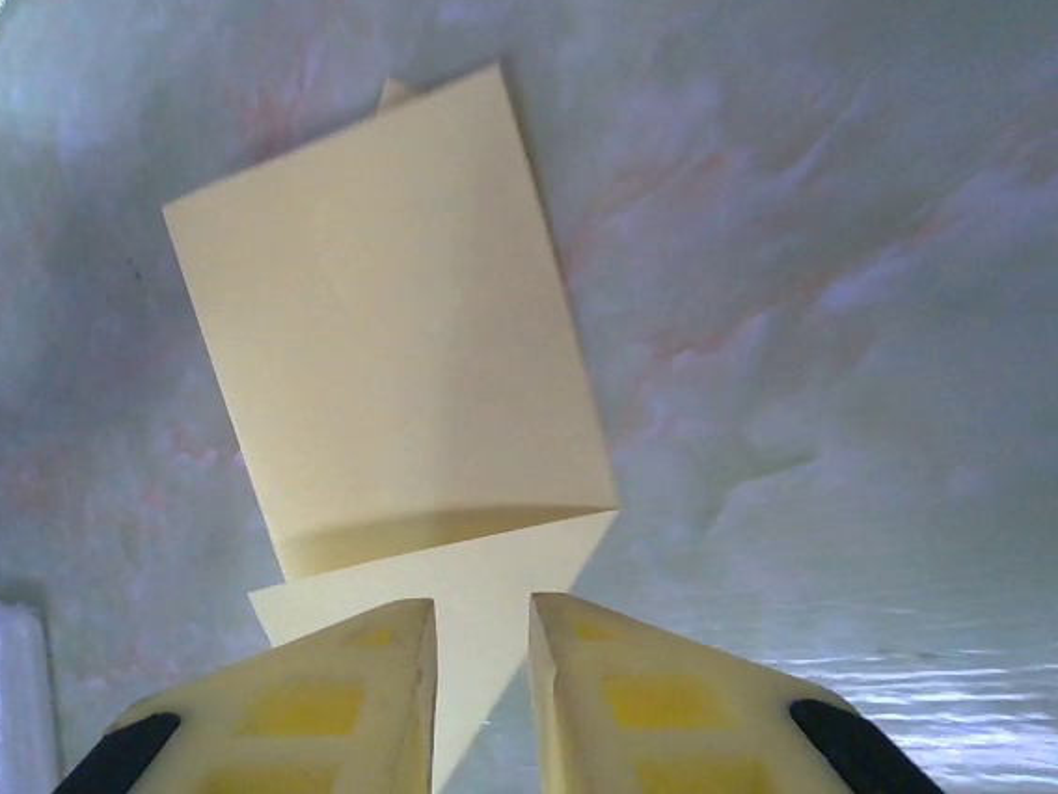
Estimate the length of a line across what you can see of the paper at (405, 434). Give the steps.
Physical size ≈ 15.9 cm
Endpoints: (324, 139), (483, 718)
Size in the image = √((483 − 324)² + (718 − 139)²) = 600 px
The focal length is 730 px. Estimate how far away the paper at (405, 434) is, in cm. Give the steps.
Depth = focal length × physical size / size in the image = 730 × 15.9 / 600 = 19.3 cm
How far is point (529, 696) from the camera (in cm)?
17.6
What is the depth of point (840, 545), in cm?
13.4
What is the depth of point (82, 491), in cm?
29.2
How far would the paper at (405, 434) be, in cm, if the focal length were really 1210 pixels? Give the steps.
Depth = focal length × physical size / size in the image = 1210 × 15.9 / 600 = 32.1 cm
